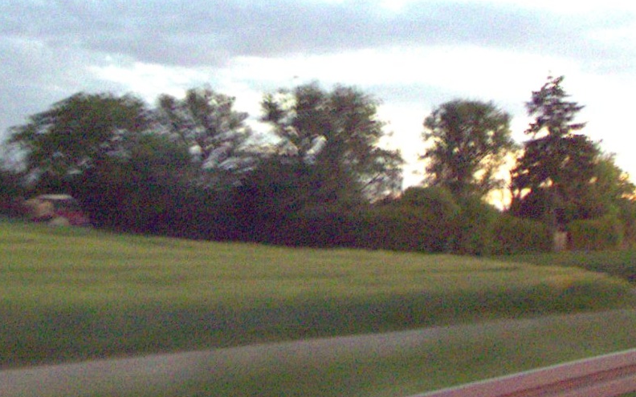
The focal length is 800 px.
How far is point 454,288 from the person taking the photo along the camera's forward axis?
22.6 metres

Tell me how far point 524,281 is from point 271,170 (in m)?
26.3

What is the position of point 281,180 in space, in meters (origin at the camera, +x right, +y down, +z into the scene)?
(-2.42, -1.09, 50.77)

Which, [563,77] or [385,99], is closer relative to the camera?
[385,99]

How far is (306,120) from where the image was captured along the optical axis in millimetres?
50469

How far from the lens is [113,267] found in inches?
836

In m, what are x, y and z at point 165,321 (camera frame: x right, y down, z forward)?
(-2.85, 2.19, 14.50)

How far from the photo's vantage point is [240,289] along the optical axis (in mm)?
17590

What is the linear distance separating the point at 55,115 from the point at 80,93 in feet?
8.76

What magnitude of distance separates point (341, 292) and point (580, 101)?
6262 cm

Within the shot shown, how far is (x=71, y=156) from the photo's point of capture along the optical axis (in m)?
51.2

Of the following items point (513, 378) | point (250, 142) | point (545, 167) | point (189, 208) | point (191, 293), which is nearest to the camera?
point (513, 378)

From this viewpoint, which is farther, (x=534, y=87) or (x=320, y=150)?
(x=534, y=87)

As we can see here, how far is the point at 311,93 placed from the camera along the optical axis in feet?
170

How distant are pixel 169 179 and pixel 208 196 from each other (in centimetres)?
310

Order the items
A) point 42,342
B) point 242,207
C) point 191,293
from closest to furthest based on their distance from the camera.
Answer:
point 42,342
point 191,293
point 242,207

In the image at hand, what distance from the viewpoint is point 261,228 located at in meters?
51.3

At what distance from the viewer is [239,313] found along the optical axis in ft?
52.4

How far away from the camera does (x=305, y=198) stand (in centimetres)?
5121

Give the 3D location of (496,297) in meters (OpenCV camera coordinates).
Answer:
(4.77, 2.59, 22.31)

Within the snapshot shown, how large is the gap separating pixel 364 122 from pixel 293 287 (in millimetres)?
32064

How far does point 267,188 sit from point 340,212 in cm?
519

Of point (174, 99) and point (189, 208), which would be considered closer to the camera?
point (189, 208)
